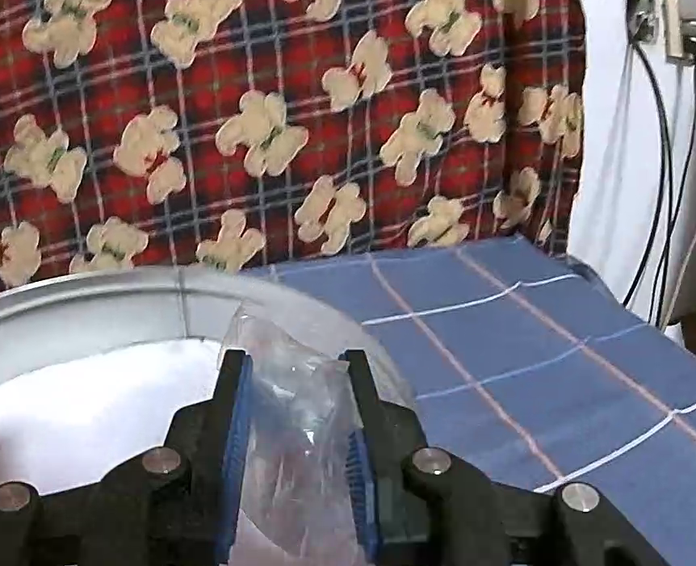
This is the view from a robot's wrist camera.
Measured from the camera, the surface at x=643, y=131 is 0.554 meters away.
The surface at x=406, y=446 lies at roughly 0.089 meters from the camera.
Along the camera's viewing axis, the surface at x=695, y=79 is 0.530 meters out.
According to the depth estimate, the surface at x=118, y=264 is 0.412 meters from the camera.
